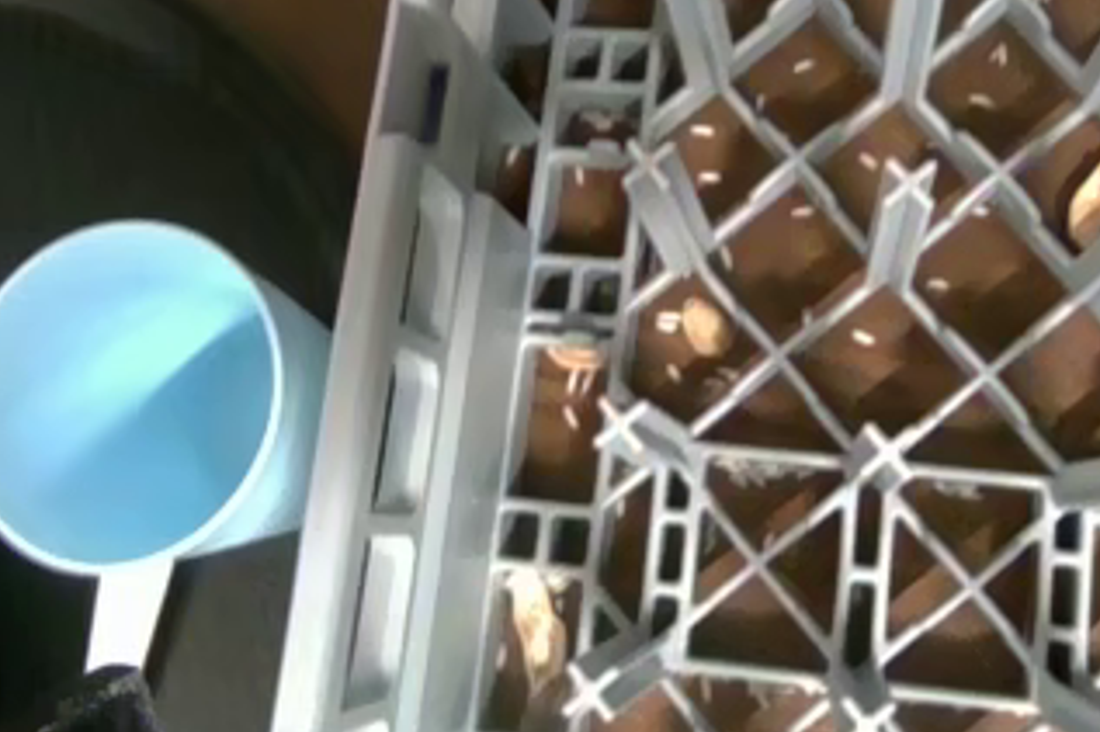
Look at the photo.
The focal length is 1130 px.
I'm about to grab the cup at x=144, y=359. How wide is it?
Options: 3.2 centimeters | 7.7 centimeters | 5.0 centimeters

7.7 centimeters

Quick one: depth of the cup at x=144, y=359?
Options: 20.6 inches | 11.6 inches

11.6 inches

